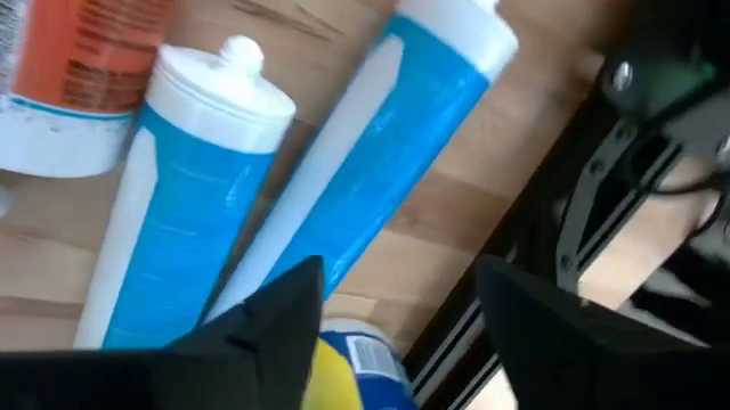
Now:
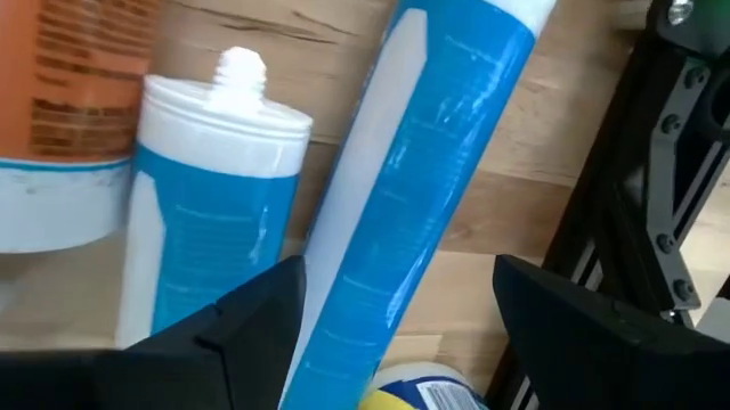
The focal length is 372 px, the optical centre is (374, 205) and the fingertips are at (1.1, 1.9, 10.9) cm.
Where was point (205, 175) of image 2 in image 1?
[197, 142]
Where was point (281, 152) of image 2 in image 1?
[263, 134]
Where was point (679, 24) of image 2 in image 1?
[619, 91]
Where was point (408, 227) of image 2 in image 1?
[361, 208]
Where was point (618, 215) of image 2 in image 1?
[540, 231]
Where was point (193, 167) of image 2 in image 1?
[187, 134]
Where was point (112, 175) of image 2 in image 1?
[119, 125]
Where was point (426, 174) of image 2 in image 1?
[382, 170]
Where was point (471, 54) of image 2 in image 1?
[434, 86]
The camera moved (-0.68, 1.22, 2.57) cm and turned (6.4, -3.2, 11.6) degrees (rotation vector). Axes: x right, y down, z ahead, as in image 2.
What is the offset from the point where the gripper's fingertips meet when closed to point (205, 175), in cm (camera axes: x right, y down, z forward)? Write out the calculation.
In image 1: (197, 142)
Lens distortion: small
Corrected for the turn = (197, 142) rotated by (-6.4, 3.2, -11.6) degrees = (218, 218)
Disparity in y = 218 - 175 = 43 px
Pixels from centre = 218 - 205 = 13 px
Depth = (focal length * move down - pixels from centre * move ahead) / disparity = (372 * 1.22 - 13 * 2.57) / 43 = (453.84 - 33.41) / 43 = 420.43 / 43 = 9.8 cm
Right of the camera = (x - centre x) * depth / focal length = (205 - 374) * 9.8 / 372 = -4.5 cm
Down from the camera = (y - centre y) * depth / focal length = (175 - 205) * 9.8 / 372 = -0.8 cm
From the fingertips = (right, down, depth) - fingertips = (-4.5, -0.8, 9.8) - (1.1, 1.9, 10.9) = (-5.6, -2.7, -1.1) cm
Between the fingers? no
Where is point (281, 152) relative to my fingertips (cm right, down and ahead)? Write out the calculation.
In image 1: (263, 134)
Lens distortion: small
Corrected for the turn = (263, 134) rotated by (-6.4, 3.2, -11.6) degrees = (279, 198)
Disparity in y = 198 - 152 = 46 px
Pixels from centre = 198 - 205 = -7 px
Depth = (focal length * move down - pixels from centre * move ahead) / disparity = (372 * 1.22 - (-7) * 2.57) / 46 = (453.84 - (-17.99)) / 46 = 471.83 / 46 = 10.3 cm
Right of the camera = (x - centre x) * depth / focal length = (281 - 374) * 10.3 / 372 = -2.6 cm
Down from the camera = (y - centre y) * depth / focal length = (152 - 205) * 10.3 / 372 = -1.5 cm
From the fingertips = (right, down, depth) - fingertips = (-2.6, -1.5, 10.3) - (1.1, 1.9, 10.9) = (-3.7, -3.4, -0.6) cm
Between the fingers? no
